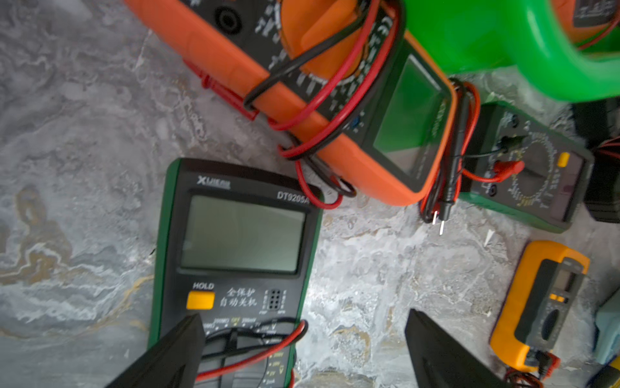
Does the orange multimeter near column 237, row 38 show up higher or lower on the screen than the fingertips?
Higher.
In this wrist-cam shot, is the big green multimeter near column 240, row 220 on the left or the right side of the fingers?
Left.
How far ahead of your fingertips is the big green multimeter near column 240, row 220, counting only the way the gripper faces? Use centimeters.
3.7 centimeters.
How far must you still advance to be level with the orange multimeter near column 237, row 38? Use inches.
1.4 inches.
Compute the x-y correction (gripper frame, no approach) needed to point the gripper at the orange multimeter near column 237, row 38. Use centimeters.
Left 2.5 centimeters, up 10.1 centimeters.
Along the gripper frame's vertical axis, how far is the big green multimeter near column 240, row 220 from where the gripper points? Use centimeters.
Up 2.5 centimeters.
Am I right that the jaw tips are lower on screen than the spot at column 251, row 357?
No.
